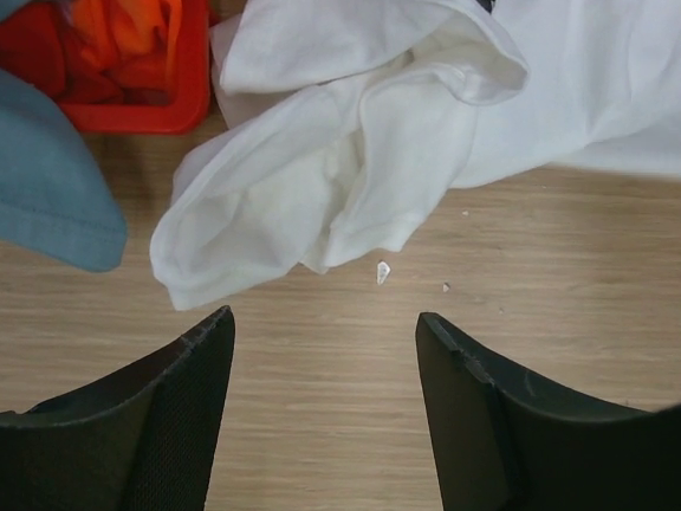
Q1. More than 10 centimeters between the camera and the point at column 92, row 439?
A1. No.

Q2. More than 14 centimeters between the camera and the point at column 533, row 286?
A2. Yes.

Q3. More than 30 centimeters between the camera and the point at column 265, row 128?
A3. No.

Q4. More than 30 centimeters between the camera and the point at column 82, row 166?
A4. No.

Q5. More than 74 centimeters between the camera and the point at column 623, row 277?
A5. No.

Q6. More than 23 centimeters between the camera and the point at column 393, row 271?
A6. Yes.

